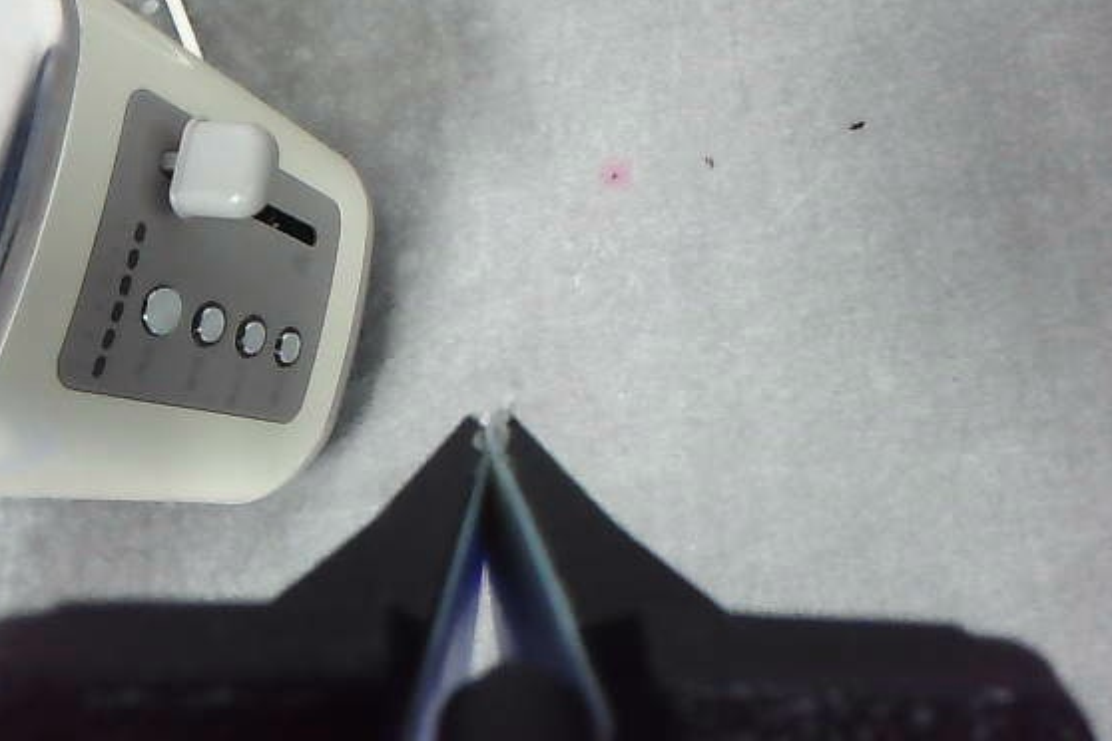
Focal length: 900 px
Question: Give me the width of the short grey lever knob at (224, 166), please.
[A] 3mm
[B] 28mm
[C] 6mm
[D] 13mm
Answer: B

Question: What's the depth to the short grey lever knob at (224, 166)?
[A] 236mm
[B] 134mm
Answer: A

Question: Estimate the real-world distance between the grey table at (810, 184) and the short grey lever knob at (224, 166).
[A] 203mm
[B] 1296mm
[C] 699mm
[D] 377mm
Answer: A

